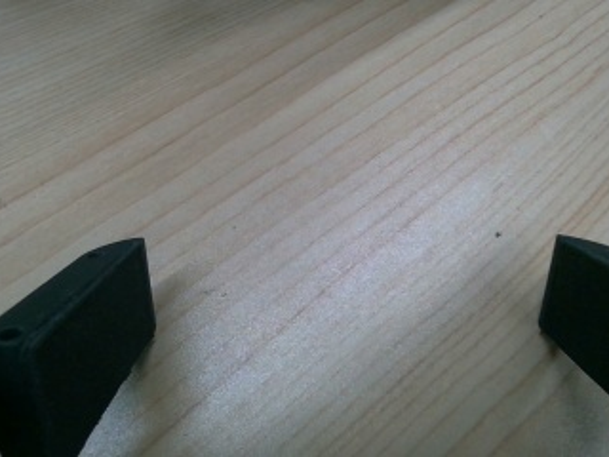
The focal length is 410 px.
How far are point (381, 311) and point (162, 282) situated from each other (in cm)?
5.9

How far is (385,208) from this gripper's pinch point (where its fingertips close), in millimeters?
22

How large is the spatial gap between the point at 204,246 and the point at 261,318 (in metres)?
0.03

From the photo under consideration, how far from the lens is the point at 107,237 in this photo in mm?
118

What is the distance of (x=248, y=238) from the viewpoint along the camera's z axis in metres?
0.12

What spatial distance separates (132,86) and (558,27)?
16.4cm

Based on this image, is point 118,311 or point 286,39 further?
point 286,39

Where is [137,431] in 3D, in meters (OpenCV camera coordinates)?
(-0.038, 0.047, 0.094)

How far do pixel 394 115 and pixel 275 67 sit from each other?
0.154 feet

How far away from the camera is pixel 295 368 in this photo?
0.10m

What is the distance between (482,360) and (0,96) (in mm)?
175

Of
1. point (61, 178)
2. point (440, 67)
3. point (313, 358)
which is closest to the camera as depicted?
point (313, 358)

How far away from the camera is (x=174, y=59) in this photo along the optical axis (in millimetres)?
152

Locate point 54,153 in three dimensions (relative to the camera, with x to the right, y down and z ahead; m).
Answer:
(-0.080, -0.024, 0.132)

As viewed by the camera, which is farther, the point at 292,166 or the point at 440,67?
the point at 440,67

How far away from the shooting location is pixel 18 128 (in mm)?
136

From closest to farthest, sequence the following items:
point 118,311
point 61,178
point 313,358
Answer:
1. point 118,311
2. point 313,358
3. point 61,178

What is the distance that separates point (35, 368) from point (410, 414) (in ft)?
0.25

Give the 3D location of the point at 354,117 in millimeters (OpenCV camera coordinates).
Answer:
(17, -37, 139)

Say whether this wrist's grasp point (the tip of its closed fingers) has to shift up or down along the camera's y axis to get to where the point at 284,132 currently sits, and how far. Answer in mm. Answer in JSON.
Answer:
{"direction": "up", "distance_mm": 39}

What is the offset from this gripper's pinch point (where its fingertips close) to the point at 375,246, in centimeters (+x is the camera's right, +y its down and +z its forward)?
(1.1, -0.3, 0.2)

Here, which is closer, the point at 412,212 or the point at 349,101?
the point at 412,212

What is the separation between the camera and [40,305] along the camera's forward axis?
2.50 inches

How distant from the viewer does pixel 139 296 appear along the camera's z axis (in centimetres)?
8.4

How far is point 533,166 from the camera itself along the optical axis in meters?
0.13

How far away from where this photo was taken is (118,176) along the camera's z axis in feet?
0.42

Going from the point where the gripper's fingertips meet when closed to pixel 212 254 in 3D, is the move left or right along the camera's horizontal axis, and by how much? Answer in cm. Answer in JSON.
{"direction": "left", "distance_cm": 3.5}
